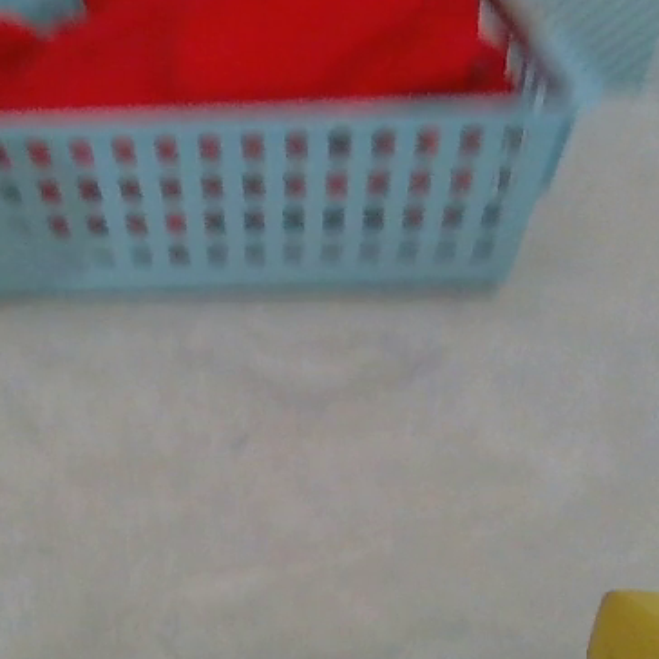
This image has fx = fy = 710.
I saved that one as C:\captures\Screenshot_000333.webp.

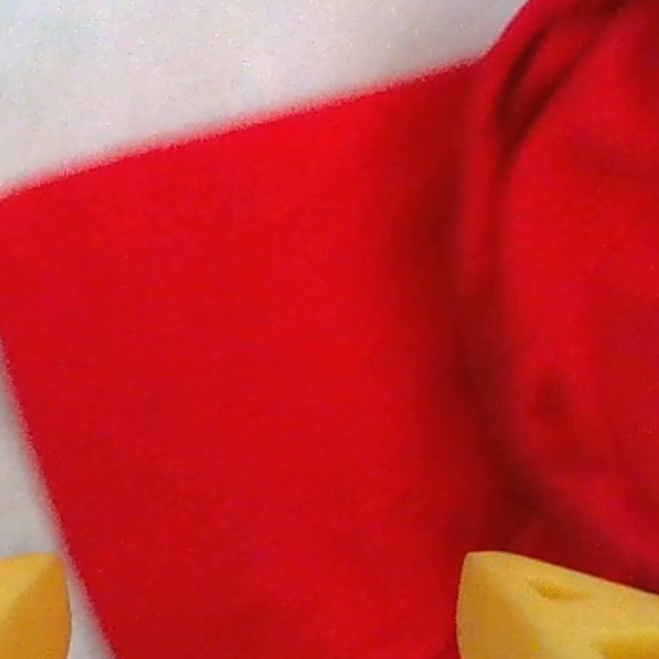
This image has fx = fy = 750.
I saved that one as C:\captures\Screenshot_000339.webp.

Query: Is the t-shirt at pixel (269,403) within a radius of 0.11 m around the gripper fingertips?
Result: Yes.
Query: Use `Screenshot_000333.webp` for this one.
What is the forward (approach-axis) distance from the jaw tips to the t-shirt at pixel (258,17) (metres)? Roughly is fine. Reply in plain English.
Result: The t-shirt at pixel (258,17): 0.24 m.
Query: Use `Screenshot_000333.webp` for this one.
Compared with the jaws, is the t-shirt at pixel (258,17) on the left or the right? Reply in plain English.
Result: Hmm, right.
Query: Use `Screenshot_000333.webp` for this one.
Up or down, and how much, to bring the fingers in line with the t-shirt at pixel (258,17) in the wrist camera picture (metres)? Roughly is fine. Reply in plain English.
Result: Nudge it 0.07 m up.
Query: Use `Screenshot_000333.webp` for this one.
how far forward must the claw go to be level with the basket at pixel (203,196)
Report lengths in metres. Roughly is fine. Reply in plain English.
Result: Around 0.20 m forward.
